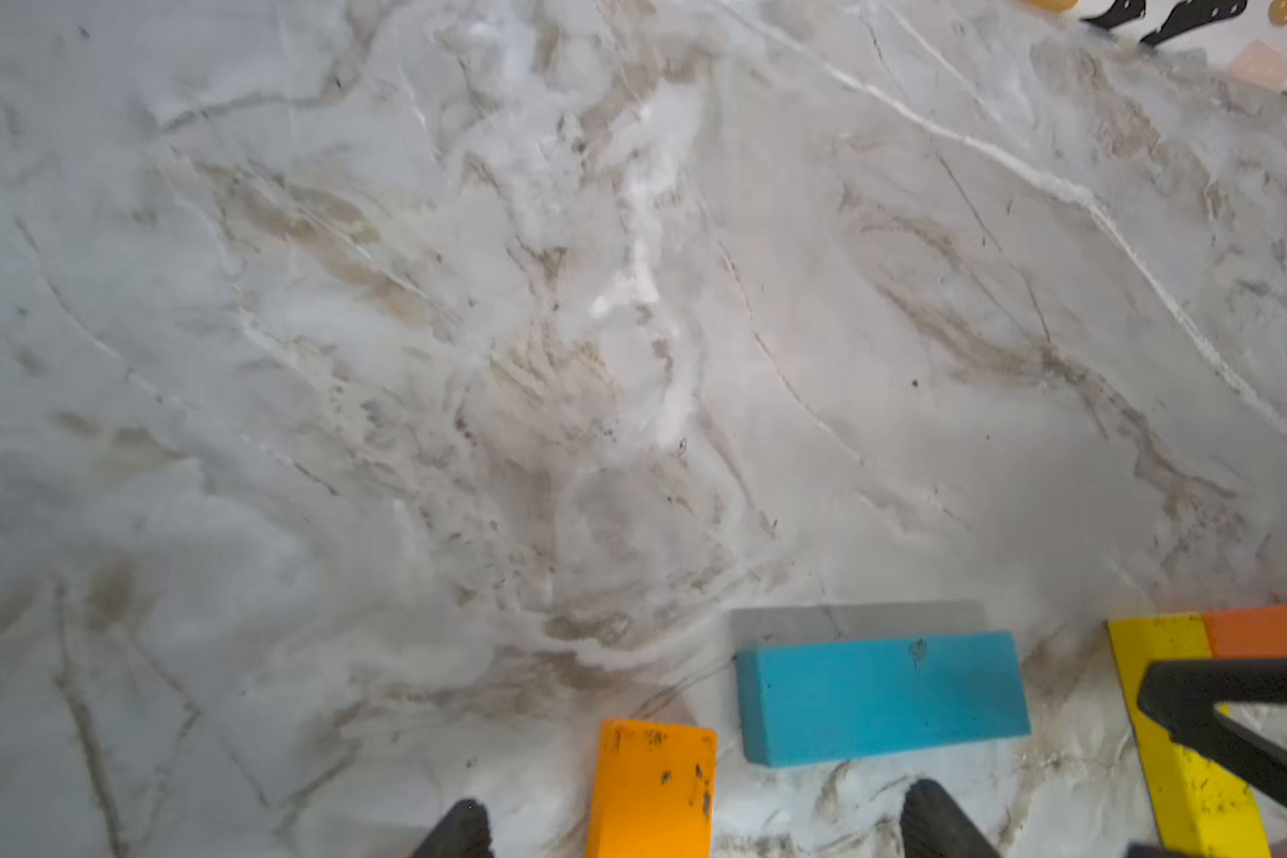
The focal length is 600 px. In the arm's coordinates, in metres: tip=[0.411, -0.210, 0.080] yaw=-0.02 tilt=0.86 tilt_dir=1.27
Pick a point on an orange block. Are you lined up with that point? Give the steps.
Orange block: at (652, 796)
Spot straight below the gripper: (606, 790)
Gap right in the picture ≈ 0.012 m
Gap up in the picture ≈ -0.002 m
Picture right, in the arm's axes = (cos(yaw), sin(yaw)) = (cos(-0.02), sin(-0.02)) = (1.000, -0.020)
Picture up, in the arm's axes = (-sin(yaw), cos(yaw)) = (0.020, 1.000)
Move = gap right · picture right + gap up · picture up = 0.012 · (1.000, -0.020) + (-0.002) · (0.020, 1.000) = (0.012, -0.002) m
New position = tip + move = (0.411, -0.210) + (0.012, -0.002) = (0.423, -0.212) m
Distance to move = √(0.012² + (-0.002)²) = 0.012 m
Lined up (within 0.02 m)? 0.012 < 0.02, so yes
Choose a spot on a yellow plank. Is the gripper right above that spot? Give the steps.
Yellow plank: at (1202, 800)
Spot straight below the gripper: (606, 790)
Gap right in the picture ≈ 0.197 m
Gap up in the picture ≈ -0.008 m
Picture right, in the arm's axes = (cos(yaw), sin(yaw)) = (cos(-0.02), sin(-0.02)) = (1.000, -0.020)
Picture up, in the arm's axes = (-sin(yaw), cos(yaw)) = (0.020, 1.000)
Move = gap right · picture right + gap up · picture up = 0.197 · (1.000, -0.020) + (-0.008) · (0.020, 1.000) = (0.197, -0.012) m
New position = tip + move = (0.411, -0.210) + (0.197, -0.012) = (0.608, -0.222) m
Distance to move = √(0.197² + (-0.012)²) = 0.197 m
Lined up (within 0.02 m)? 0.197 ≥ 0.02, so no
